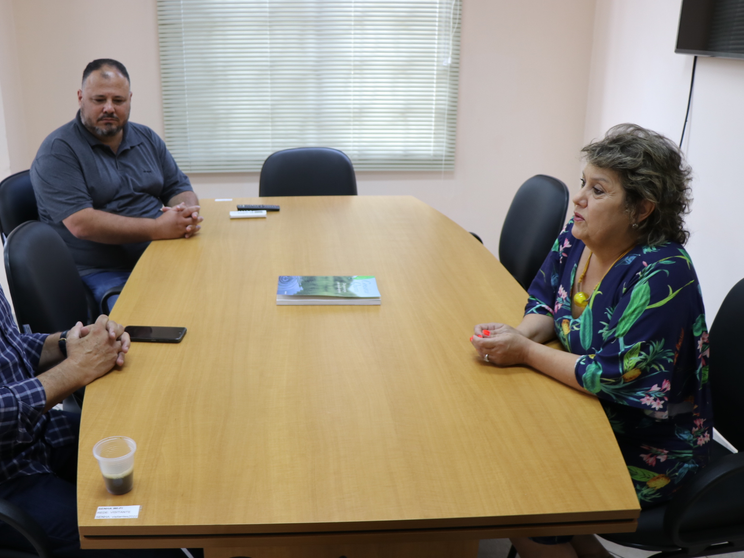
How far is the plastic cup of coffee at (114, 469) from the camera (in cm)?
112.9
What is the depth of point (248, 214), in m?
3.037
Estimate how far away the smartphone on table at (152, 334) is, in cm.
172.7
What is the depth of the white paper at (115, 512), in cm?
109.1
